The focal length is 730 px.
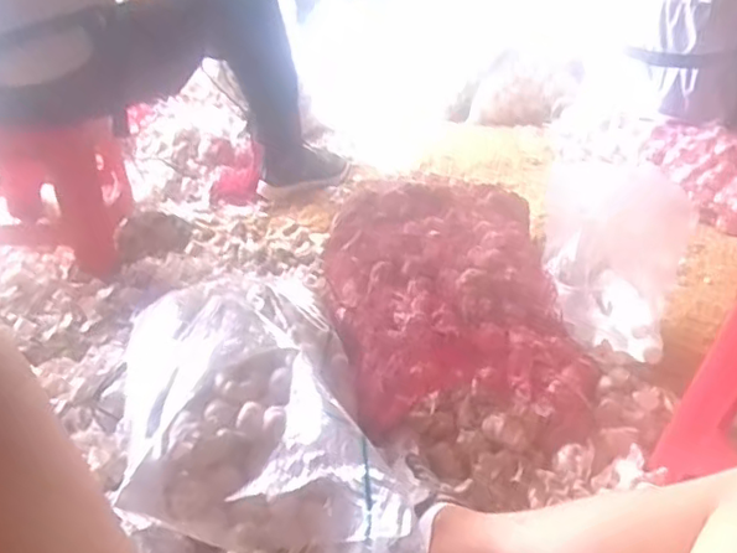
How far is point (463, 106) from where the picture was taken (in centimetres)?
234.4

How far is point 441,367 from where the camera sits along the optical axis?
111.8cm

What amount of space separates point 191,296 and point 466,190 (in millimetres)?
614

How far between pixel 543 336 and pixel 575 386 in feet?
0.34

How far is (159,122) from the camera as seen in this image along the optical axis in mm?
1877

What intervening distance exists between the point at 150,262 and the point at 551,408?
880 mm

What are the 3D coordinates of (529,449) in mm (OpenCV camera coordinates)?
(228, 244, 1020)

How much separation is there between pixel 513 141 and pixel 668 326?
943 millimetres

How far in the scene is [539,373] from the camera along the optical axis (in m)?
1.12

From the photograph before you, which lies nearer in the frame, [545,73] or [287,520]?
[287,520]

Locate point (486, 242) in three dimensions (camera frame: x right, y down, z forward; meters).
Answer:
(0.209, -0.061, 1.286)

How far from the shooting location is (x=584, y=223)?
120.1cm

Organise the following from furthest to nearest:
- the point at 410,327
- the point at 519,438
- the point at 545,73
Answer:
the point at 545,73
the point at 410,327
the point at 519,438

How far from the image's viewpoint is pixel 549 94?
91.29 inches

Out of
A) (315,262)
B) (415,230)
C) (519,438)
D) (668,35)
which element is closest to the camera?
(519,438)

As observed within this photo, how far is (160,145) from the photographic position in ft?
6.11

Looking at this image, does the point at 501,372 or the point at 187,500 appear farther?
the point at 501,372

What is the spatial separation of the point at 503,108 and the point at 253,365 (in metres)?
1.61

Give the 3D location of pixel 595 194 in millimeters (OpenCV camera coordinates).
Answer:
(381, -138, 1208)

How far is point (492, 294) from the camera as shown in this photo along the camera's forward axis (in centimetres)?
119.5

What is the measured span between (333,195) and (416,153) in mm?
417

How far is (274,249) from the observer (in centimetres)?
157.6

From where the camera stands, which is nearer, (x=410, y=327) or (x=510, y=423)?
(x=510, y=423)
